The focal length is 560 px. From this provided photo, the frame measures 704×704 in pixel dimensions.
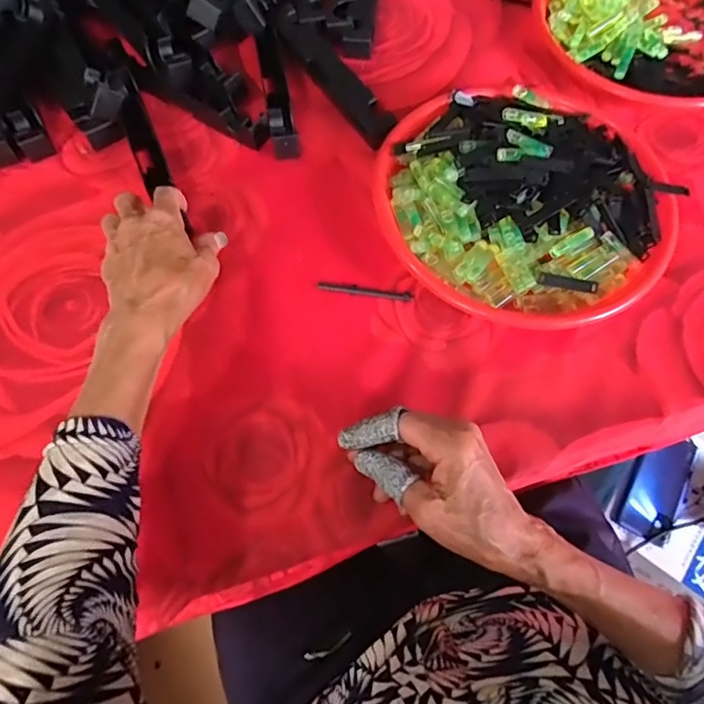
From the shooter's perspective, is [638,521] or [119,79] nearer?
[119,79]

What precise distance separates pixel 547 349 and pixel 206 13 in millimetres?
444

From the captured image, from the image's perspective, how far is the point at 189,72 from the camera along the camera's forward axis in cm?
52.7

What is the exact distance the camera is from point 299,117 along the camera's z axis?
557mm

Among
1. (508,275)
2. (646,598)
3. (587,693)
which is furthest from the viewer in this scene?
(508,275)

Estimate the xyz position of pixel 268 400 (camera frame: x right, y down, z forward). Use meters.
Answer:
(-0.064, 0.037, 0.437)

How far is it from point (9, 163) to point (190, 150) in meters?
0.177

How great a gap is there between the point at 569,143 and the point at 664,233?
0.109 m

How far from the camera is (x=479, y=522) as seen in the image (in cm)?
33.7

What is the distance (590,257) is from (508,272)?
0.249ft

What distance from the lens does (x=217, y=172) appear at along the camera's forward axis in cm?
53.7

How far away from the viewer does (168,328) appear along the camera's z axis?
370mm

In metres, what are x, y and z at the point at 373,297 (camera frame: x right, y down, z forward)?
(0.019, -0.046, 0.467)

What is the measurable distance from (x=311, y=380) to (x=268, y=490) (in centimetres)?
8.8

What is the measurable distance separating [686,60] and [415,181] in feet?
1.134

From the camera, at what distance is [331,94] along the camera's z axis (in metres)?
0.555

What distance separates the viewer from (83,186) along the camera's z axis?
538 mm

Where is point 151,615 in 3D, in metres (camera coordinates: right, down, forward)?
(-0.137, 0.180, 0.396)

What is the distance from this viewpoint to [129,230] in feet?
1.354

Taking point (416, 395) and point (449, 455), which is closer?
point (449, 455)

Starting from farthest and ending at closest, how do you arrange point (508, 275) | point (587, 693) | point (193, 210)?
point (193, 210) → point (508, 275) → point (587, 693)

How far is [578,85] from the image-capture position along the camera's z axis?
549 mm

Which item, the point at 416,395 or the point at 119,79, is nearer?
the point at 416,395
